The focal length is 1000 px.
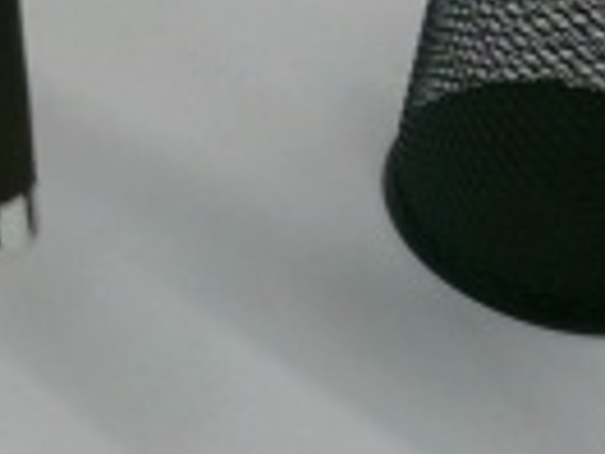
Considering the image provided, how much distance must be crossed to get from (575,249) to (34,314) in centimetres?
11.3

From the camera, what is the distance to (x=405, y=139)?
0.782ft

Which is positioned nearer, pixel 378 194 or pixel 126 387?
pixel 126 387

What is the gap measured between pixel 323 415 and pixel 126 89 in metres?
0.114

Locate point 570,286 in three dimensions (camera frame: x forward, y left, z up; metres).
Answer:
(0.220, -0.054, -0.013)

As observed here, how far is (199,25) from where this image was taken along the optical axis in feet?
0.961

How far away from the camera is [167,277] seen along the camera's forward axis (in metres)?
0.221

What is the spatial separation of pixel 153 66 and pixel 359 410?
122 mm

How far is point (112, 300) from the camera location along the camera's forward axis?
21.3 centimetres

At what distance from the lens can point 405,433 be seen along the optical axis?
0.198 meters

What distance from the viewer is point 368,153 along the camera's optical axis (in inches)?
10.16

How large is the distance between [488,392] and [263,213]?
6.6cm

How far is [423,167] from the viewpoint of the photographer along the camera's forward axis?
0.228 m

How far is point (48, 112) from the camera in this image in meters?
0.258

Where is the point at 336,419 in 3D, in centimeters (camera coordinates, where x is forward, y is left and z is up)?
(19.8, -0.6, -3.8)

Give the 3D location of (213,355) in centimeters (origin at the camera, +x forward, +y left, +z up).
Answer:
(20.7, 1.9, -2.7)

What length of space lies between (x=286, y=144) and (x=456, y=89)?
0.058 meters

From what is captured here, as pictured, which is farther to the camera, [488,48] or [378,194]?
[378,194]

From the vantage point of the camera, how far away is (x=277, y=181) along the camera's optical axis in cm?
24.7

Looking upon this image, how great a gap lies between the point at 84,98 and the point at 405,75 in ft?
0.290
